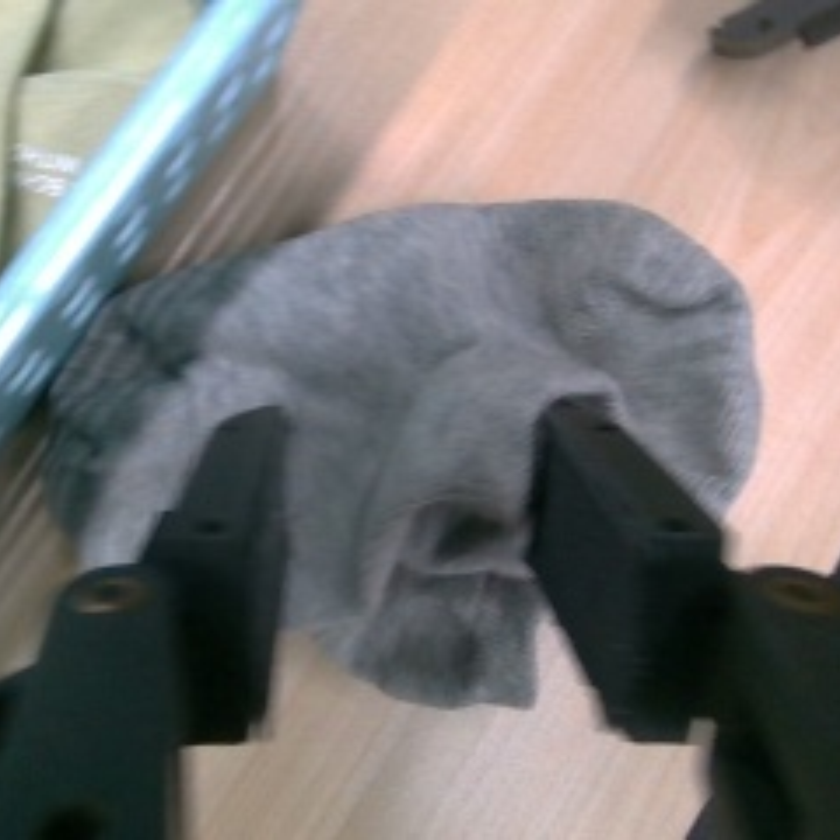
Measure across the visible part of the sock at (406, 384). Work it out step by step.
True size: about 9.8 cm
Opposite edges: (406, 208), (406, 698)
Size in the image = 698 - 208 = 490 px
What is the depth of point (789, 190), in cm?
20.2
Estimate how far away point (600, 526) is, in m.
0.08
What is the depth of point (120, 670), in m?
0.06
